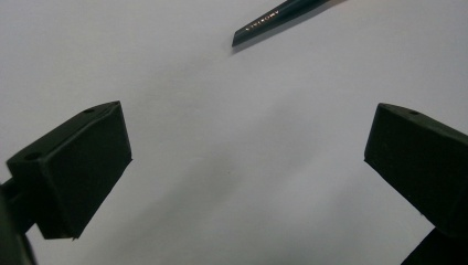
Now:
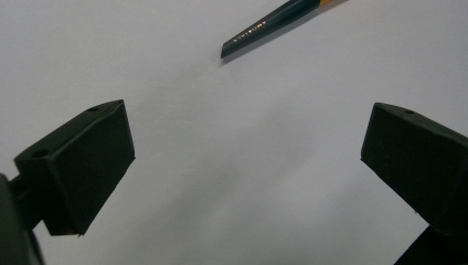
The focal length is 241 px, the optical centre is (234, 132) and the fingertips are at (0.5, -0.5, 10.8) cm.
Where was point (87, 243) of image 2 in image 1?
[81, 242]
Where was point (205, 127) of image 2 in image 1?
[214, 117]
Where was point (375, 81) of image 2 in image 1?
[383, 77]
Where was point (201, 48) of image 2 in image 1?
[212, 35]
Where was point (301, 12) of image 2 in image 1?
[315, 3]
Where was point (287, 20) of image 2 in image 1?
[300, 11]
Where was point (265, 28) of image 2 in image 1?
[278, 17]
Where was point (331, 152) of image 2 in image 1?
[336, 150]
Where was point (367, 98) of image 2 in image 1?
[374, 95]
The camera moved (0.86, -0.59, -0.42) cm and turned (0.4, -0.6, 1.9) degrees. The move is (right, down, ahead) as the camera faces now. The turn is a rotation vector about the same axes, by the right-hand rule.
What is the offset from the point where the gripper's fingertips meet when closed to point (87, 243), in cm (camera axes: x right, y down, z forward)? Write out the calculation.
Match in image 1: (81, 242)
Lens distortion: small
Corrected for the turn = (81, 242) rotated by (-0.4, 0.6, -1.9) degrees = (88, 248)
Parallax in y = 248 - 243 = 5 px, too small to triangulate
Depth by eye ≈ 14.1 cm
Right of the camera = (x - centre x) × depth / focal length = (87 - 234) × 14.1 / 241 = -8.6 cm
Down from the camera = (y - centre y) × depth / focal length = (243 - 132) × 14.1 / 241 = 6.5 cm
Offset = (right, down, depth) - fingertips = (-8.6, 6.5, 14.1) - (0.5, -0.5, 10.8) = (-9.1, 7.0, 3.3) cm
Between the fingers? no
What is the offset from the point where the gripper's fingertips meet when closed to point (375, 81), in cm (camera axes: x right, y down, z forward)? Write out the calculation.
Match in image 1: (383, 77)
Lens distortion: small
Corrected for the turn = (383, 77) rotated by (-0.4, 0.6, -1.9) degrees = (384, 73)
Parallax in x = 384 - 375 = 9 px, too small to triangulate
Depth by eye ≈ 18.6 cm
Right of the camera ≈ 11.1 cm
Down from the camera ≈ -4.0 cm
Offset = (right, down, depth) - fingertips = (11.1, -4.0, 18.6) - (0.5, -0.5, 10.8) = (10.6, -3.5, 7.8) cm
Between the fingers? no
